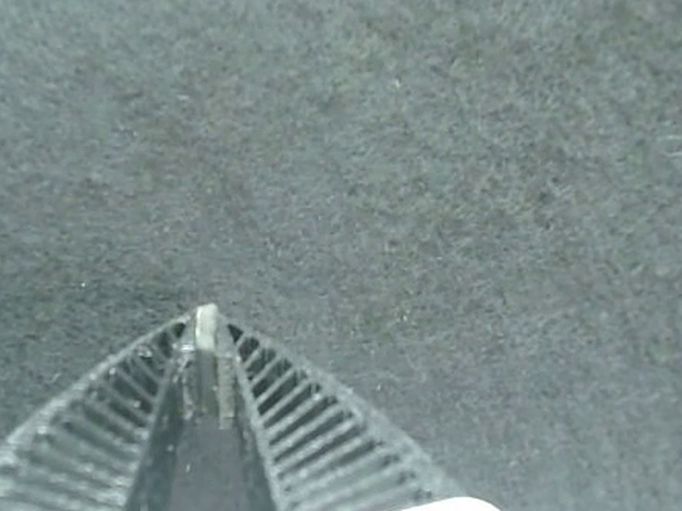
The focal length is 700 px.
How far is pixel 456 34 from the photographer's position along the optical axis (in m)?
0.136

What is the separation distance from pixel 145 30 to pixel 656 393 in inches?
4.72

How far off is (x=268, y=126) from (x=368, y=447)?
0.065 m

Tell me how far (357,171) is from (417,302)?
28mm

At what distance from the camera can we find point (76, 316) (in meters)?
0.130

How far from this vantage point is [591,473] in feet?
0.467

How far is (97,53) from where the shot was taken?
0.128 m

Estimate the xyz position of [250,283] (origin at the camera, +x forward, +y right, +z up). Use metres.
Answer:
(0.133, -0.017, -0.005)

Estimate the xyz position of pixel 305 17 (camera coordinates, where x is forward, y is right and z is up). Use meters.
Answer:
(0.132, -0.007, 0.046)

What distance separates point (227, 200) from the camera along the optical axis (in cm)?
13.2

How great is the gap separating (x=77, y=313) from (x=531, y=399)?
0.088m

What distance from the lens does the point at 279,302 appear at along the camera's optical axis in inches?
5.27

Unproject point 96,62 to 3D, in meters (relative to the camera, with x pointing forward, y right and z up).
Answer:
(0.128, -0.047, 0.037)

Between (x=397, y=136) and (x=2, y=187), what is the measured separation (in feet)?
0.250

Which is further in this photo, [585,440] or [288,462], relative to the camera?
[585,440]

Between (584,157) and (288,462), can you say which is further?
(584,157)

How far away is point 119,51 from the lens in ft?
0.422

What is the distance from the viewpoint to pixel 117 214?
0.130 meters

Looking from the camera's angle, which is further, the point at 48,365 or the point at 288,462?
the point at 48,365

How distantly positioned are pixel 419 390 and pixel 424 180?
0.040m

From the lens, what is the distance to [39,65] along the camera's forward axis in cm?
12.7
